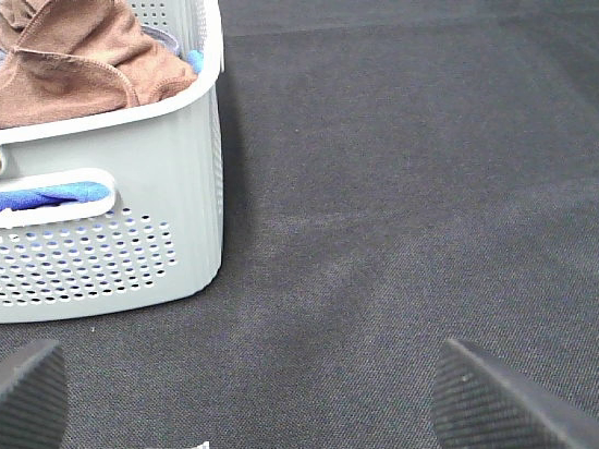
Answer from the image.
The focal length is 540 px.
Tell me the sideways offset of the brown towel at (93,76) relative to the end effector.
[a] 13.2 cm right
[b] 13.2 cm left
b
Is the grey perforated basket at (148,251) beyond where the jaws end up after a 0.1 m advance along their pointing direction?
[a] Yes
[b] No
a
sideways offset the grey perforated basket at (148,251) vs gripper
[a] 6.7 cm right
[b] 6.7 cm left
b
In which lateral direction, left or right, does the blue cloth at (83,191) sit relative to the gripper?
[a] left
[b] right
a
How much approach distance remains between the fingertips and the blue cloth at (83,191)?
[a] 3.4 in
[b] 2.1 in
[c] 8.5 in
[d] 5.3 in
c
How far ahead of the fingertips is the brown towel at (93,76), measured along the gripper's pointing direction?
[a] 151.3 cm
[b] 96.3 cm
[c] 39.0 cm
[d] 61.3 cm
c
